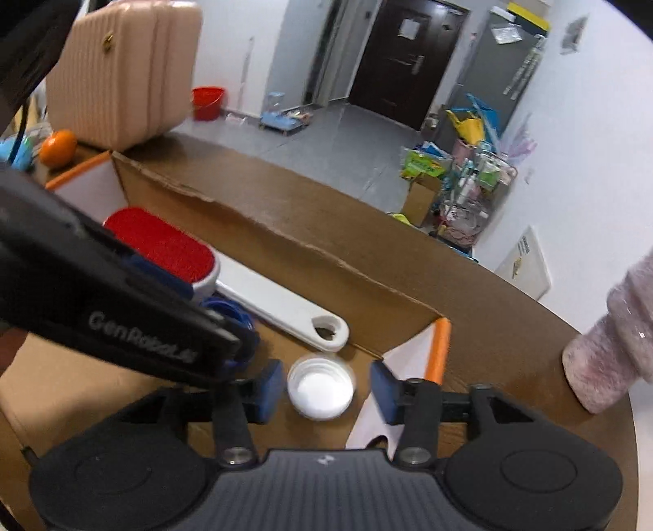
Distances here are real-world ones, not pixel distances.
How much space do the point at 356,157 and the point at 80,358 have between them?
8.726 ft

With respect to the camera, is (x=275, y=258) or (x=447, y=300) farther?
(x=447, y=300)

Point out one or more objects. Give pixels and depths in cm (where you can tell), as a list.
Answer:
- blue cap (233, 315)
- orange (59, 147)
- white cap (321, 387): 18.6 cm
- pink suitcase (123, 70)

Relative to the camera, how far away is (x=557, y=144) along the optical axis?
0.977m

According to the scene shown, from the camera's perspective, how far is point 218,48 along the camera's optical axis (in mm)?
1944

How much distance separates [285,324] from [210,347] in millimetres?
115

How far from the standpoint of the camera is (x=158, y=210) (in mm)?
230

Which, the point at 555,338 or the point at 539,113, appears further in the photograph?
the point at 539,113

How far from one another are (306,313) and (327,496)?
170 mm

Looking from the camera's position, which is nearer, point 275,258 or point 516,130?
point 275,258

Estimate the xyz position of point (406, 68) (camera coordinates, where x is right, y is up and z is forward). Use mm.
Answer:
(1087, 3139, 3232)

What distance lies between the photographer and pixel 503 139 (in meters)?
1.876

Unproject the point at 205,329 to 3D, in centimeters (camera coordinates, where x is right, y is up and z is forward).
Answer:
(-3.8, -1.0, 8.8)

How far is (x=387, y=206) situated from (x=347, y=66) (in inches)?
110.34

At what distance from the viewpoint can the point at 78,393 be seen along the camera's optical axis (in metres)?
0.145

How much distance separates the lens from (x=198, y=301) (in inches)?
7.98

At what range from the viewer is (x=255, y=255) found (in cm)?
21.4

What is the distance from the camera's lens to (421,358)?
6.85 inches
